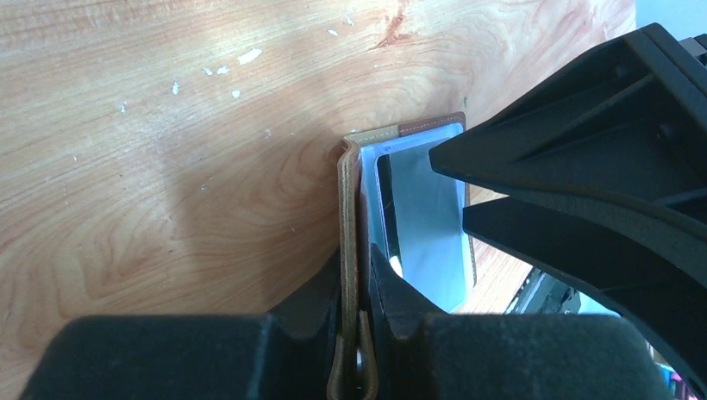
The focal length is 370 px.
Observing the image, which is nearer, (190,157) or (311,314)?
(311,314)

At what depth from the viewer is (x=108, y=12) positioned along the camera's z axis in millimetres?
92

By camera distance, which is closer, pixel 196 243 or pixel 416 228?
pixel 196 243

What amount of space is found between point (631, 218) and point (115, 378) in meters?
0.117

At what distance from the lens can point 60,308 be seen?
9.0cm

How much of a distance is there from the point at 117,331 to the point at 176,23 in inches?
3.81

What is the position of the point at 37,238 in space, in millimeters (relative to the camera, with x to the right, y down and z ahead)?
(-73, 9, 86)

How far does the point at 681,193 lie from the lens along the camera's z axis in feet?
0.312

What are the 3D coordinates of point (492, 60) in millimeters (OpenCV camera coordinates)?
(86, -86, 228)

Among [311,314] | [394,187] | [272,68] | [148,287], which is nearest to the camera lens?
[311,314]

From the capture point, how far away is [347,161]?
0.426ft

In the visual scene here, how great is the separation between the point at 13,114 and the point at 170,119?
0.032m

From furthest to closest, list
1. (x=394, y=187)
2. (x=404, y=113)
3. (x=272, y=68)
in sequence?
1. (x=404, y=113)
2. (x=394, y=187)
3. (x=272, y=68)

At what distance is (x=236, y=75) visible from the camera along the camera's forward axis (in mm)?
117

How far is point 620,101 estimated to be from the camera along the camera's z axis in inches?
4.45

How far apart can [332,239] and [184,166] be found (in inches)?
2.48

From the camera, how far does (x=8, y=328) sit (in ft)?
0.275

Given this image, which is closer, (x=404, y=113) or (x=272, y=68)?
(x=272, y=68)

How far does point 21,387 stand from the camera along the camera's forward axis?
0.283 feet

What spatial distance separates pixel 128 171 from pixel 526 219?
166 millimetres

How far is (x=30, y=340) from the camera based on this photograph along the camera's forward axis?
0.087 meters

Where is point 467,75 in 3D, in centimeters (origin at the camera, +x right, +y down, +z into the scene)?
(6.5, -7.1, 21.0)

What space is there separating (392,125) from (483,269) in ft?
0.408
